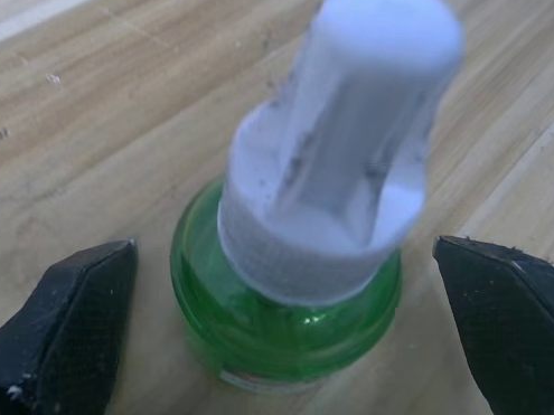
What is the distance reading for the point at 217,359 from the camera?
7.9cm

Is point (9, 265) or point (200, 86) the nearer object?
point (9, 265)

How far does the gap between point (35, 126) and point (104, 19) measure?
5.0 cm

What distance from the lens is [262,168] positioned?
58 mm

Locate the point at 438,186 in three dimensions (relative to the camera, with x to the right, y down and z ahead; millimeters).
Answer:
(45, -6, 129)

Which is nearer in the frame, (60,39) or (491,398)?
(491,398)

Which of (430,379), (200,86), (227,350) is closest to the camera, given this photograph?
(227,350)

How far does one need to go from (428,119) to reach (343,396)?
67mm

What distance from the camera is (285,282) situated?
0.061 metres

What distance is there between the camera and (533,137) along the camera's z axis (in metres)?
0.144

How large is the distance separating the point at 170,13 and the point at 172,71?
0.093 feet

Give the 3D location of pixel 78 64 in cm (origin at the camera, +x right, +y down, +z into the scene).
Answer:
(-6.2, -4.5, 13.7)

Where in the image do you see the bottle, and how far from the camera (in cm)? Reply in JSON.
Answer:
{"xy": [310, 218], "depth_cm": 5.6}

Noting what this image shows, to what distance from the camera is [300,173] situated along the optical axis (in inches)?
2.14

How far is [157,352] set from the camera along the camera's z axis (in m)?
0.094

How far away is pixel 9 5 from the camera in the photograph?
14.8cm

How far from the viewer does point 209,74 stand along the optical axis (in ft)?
0.461

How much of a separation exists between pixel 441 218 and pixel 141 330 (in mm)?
83
